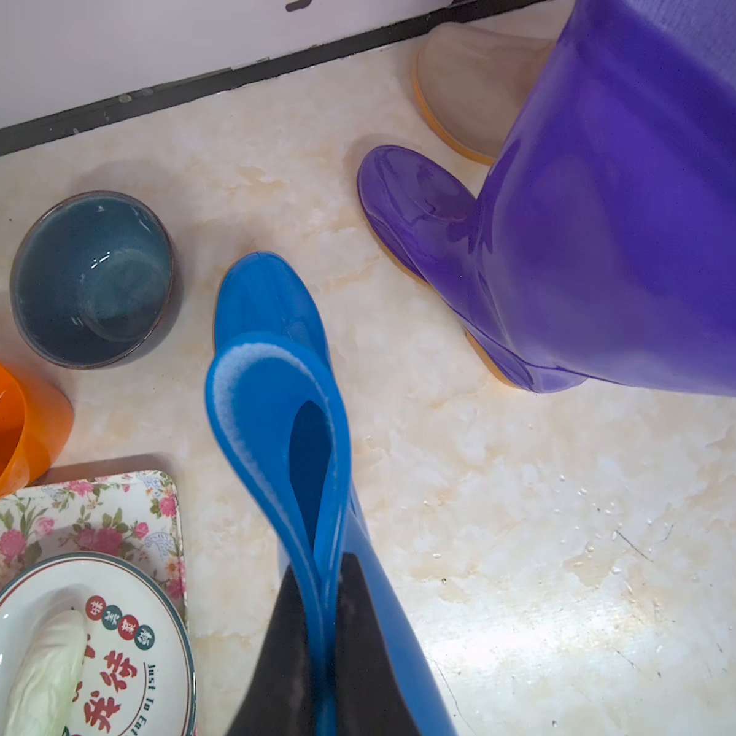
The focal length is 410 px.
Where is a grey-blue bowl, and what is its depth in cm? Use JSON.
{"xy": [95, 256], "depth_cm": 37.9}
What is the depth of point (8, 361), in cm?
40.1
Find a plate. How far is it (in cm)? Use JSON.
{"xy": [135, 689], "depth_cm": 34.2}
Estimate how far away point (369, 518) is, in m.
0.355
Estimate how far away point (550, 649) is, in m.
0.331
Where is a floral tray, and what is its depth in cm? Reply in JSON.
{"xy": [115, 515], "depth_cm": 37.0}
